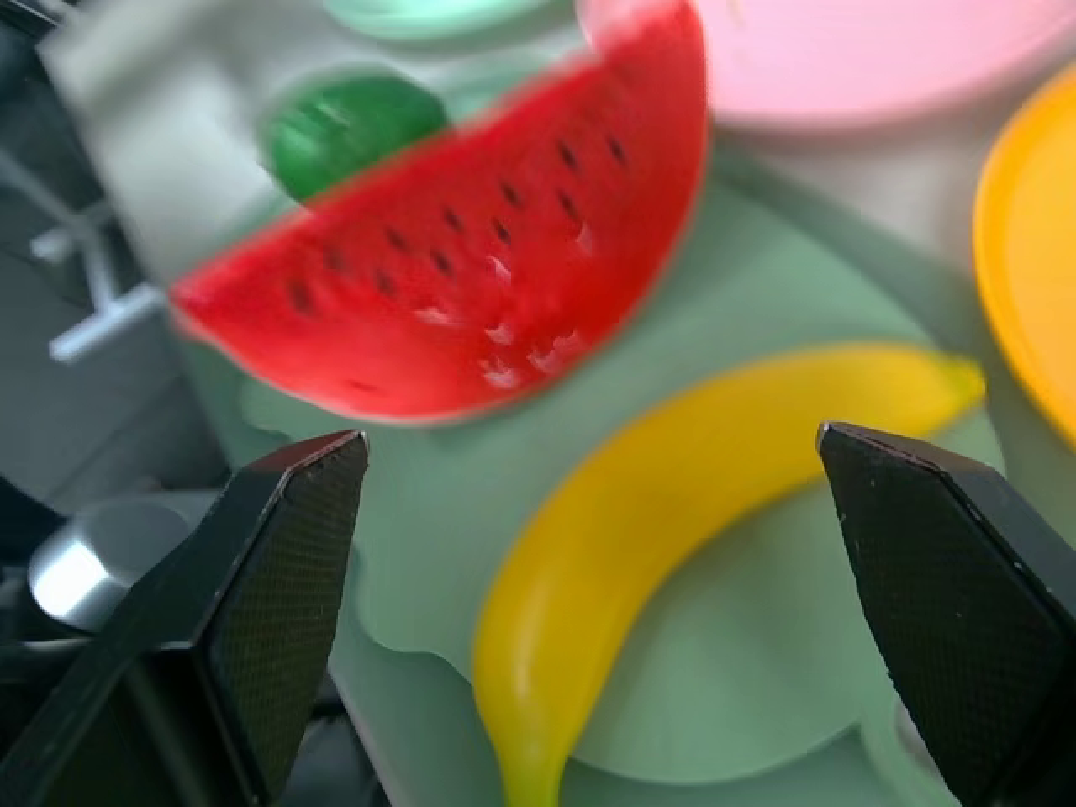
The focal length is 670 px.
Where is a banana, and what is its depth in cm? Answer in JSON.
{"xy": [562, 643], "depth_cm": 14.1}
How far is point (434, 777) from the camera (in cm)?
15.8
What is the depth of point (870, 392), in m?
0.16
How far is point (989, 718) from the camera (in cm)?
6.5
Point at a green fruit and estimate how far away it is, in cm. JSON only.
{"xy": [345, 125], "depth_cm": 23.2}
